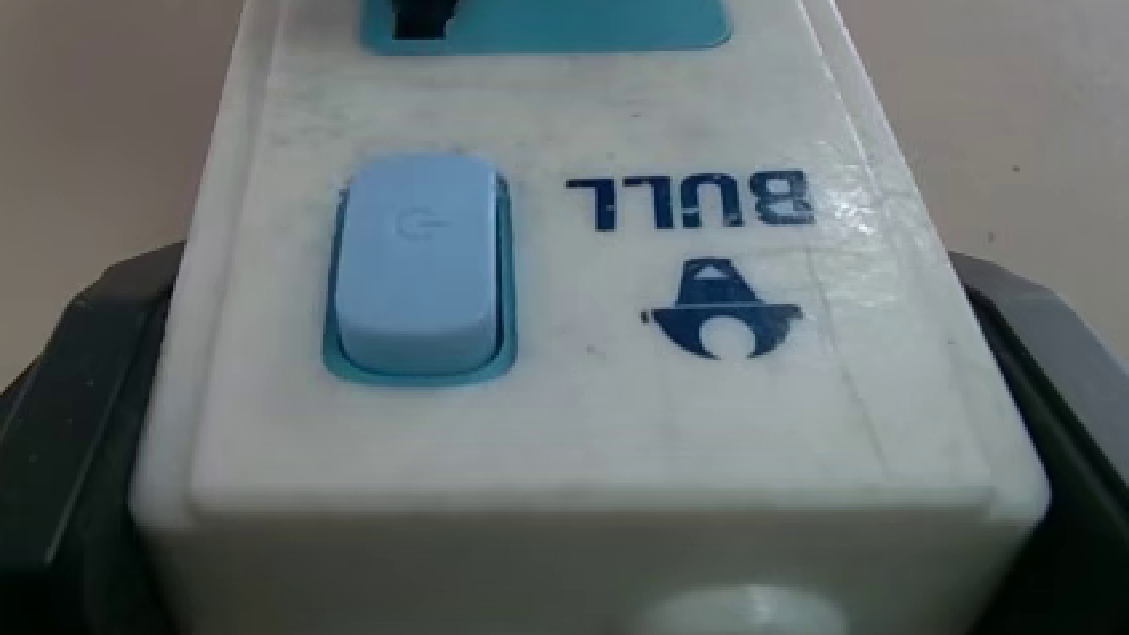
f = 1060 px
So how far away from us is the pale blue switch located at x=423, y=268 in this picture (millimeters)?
about 72 millimeters
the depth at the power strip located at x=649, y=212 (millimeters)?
about 79 millimeters
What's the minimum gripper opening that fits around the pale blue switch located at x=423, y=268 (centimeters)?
about 1 centimeter
